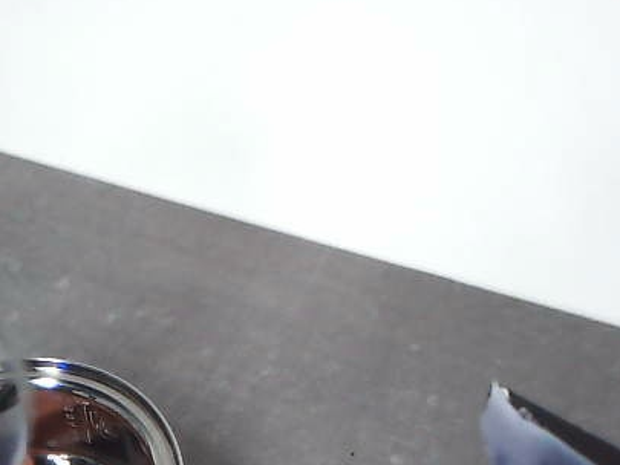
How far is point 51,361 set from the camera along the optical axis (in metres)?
0.480

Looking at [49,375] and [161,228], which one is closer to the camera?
[49,375]

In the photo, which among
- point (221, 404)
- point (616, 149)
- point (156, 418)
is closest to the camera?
point (156, 418)

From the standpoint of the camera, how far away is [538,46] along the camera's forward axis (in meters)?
0.665

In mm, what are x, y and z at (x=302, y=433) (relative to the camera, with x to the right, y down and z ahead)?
(-7, 188, 635)

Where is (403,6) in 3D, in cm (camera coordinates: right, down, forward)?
(8.8, -21.5, 68.3)

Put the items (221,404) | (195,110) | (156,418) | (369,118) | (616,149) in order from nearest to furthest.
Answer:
(156,418)
(221,404)
(616,149)
(369,118)
(195,110)

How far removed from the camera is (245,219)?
887 mm

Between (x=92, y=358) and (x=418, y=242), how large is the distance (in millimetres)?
395

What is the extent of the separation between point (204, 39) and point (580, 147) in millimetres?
406

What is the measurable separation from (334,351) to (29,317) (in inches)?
12.72

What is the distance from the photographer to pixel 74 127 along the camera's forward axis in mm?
892

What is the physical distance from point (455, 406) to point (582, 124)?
297mm

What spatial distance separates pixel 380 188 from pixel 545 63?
0.715 ft

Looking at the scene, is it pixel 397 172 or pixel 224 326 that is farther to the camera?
pixel 397 172

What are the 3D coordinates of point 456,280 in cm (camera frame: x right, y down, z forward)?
(17.5, 5.8, 84.0)

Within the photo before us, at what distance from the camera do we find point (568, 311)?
817 mm

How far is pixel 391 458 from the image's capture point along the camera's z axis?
625 mm

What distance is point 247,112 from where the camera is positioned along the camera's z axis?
802mm

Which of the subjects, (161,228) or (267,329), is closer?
(267,329)

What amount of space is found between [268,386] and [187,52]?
38.4 centimetres

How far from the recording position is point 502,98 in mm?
702

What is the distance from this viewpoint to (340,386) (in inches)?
26.98
